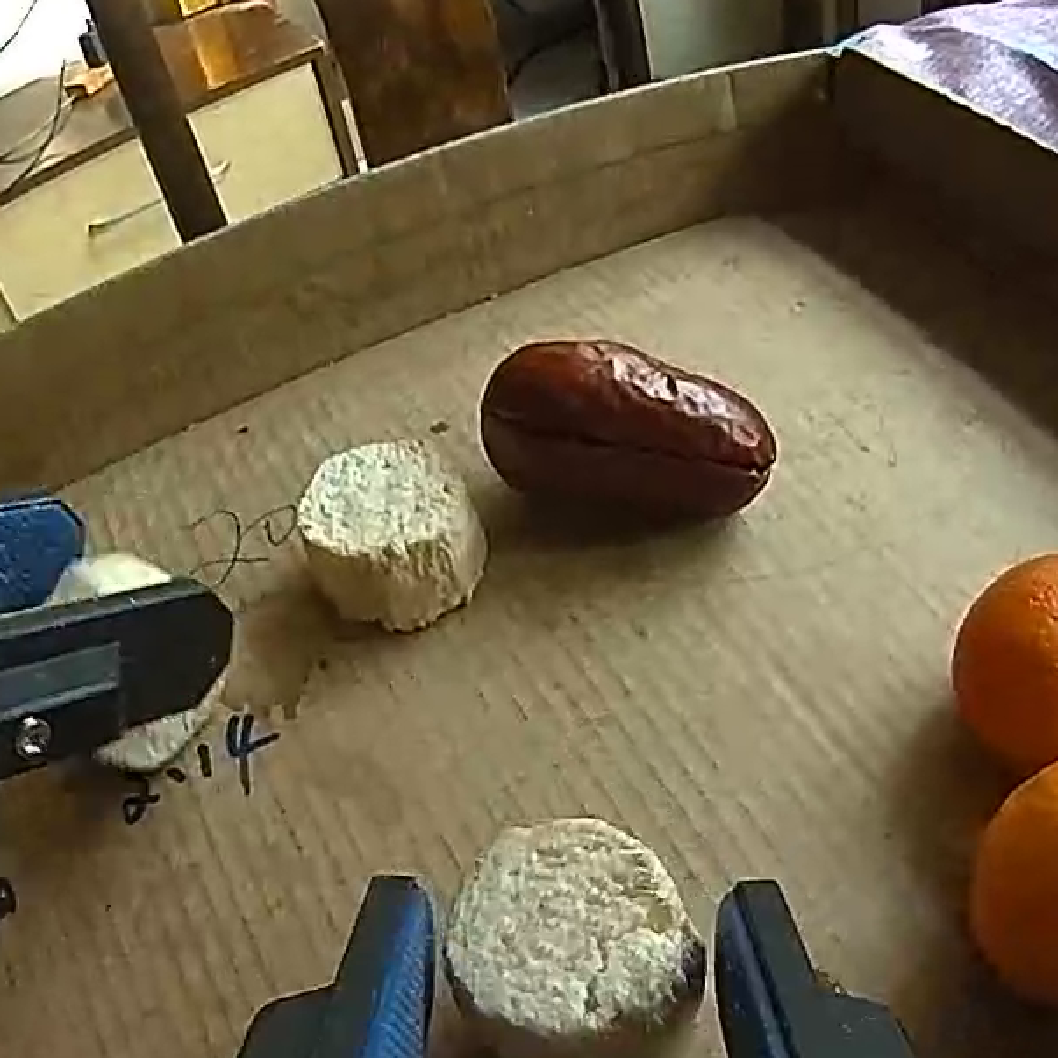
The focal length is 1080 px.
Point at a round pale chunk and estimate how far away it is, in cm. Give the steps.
Location: (574, 972)
Opposite edges: (463, 879), (683, 1026)
Size in pixels = √((683 - 463)² + (1026 - 879)²) = 265 px
Real size ≈ 2.9 cm
Depth = focal length · real size / size in pixels = 1080 · 2.9 / 265 = 11.8 cm
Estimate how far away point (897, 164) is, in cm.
23.3
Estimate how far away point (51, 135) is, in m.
1.41
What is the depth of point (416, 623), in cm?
17.5
